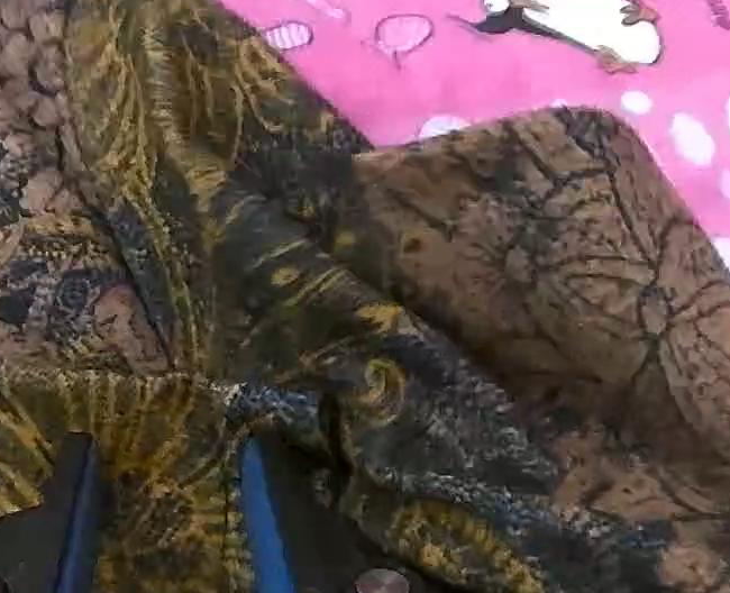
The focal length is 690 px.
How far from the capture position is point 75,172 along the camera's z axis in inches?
4.55

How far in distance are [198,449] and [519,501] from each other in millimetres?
50

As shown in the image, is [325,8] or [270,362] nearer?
[270,362]

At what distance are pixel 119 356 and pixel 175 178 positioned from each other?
0.104 ft

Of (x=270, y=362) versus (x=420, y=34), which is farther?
(x=420, y=34)

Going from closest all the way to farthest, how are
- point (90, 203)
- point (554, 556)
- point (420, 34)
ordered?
point (554, 556) → point (90, 203) → point (420, 34)

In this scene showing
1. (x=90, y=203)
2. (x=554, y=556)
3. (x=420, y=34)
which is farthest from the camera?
(x=420, y=34)

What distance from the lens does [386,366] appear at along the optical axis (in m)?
0.10

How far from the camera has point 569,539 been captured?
0.305 feet

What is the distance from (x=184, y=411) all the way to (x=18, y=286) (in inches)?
1.44

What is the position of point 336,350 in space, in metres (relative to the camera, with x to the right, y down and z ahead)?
(-0.004, 0.008, 0.104)

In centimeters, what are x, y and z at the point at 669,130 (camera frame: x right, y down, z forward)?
(7.0, -3.5, 14.2)

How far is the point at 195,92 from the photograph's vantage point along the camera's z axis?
122 mm

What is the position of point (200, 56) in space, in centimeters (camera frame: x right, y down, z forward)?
(-3.0, -4.6, 12.6)

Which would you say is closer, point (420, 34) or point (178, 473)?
point (178, 473)

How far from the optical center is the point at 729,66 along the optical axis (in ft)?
0.48

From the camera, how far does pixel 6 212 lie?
4.41 inches

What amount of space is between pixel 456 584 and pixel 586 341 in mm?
38

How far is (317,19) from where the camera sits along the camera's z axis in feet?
0.52

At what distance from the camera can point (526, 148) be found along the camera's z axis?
98mm

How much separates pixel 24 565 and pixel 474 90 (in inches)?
5.00

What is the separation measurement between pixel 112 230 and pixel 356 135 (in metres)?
0.05

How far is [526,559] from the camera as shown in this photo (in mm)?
90
